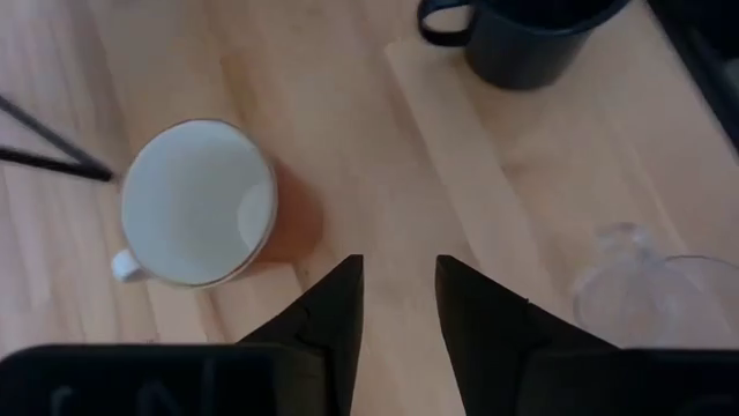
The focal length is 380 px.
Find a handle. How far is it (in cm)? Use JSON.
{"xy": [124, 265], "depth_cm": 22.0}
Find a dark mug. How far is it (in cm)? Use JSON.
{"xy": [522, 38], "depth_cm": 22.0}
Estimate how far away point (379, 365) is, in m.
0.284
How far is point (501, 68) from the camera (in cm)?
26.9
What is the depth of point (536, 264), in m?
0.275
